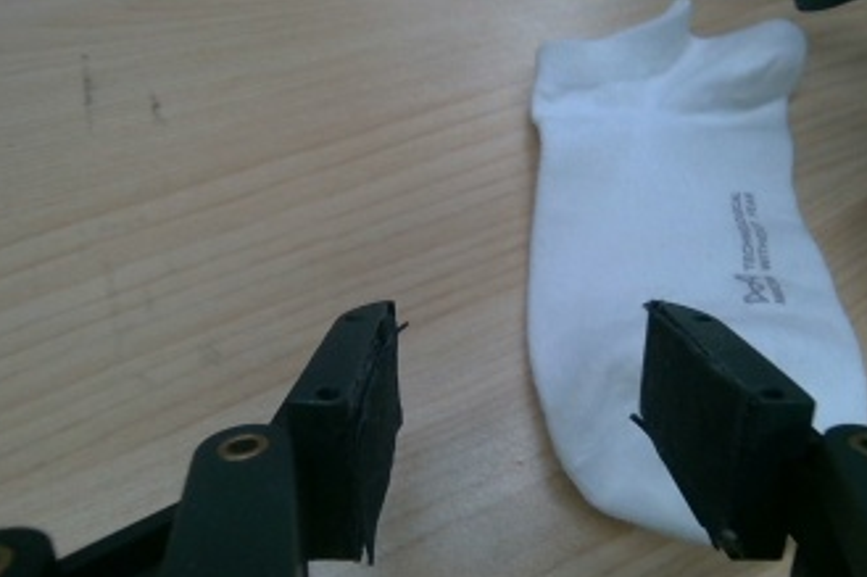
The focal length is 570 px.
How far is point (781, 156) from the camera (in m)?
0.182
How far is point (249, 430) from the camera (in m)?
0.071
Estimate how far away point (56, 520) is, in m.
0.123
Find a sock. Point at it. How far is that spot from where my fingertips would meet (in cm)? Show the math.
Where the fingertips would meet: at (510, 351), depth ≈ 11.4 cm
Sock: at (668, 222), depth ≈ 16.5 cm
Forward = object depth − fingertip depth = 16.5 − 11.4 = 5.1 cm
Right of the fingertips ≈ 5.0 cm
Down from the fingertips ≈ -3.4 cm
Total distance = √(forward² + right² + down²) = √(5.1² + 5.0² + (-3.4)²) = 7.9 cm
